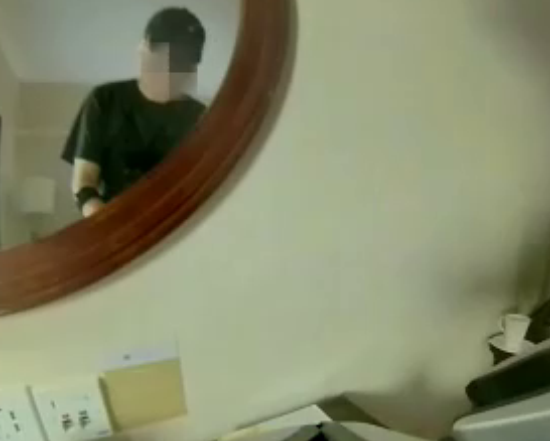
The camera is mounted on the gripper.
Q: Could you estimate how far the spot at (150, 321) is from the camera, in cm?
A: 37.4 cm
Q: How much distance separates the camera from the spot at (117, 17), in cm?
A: 34.2 cm
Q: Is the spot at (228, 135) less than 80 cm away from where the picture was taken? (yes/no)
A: Yes
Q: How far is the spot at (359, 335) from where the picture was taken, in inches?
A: 21.2 in
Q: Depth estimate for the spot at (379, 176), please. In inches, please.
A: 21.9 in
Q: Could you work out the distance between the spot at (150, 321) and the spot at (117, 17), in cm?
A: 38.9 cm
